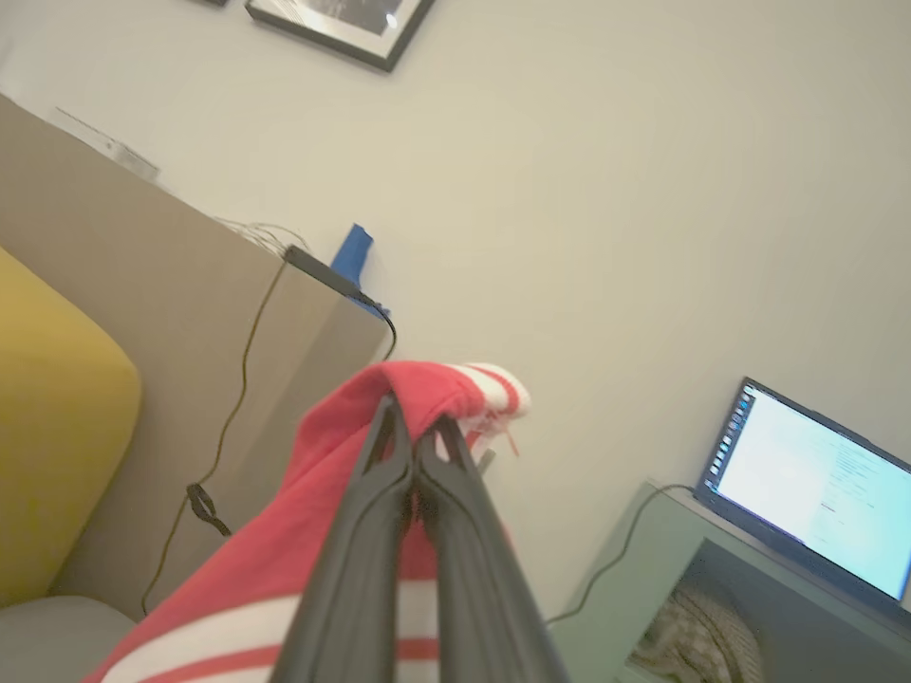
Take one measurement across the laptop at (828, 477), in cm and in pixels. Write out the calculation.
Real size ≈ 22.9 cm
Edges: (786, 555), (854, 432)
Size in pixels = √((854 - 786)² + (555 - 432)²) = 141 px
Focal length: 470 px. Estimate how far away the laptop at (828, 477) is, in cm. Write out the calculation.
Depth = focal length × real size / size in pixels = 470 × 22.9 / 141 = 76.3 cm
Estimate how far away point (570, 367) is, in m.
0.852
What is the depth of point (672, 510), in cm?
76.9
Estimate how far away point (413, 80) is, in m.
0.990
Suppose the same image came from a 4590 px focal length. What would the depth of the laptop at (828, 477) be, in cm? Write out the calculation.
Depth = focal length × real size / size in pixels = 4590 × 22.9 / 141 = 745.5 cm
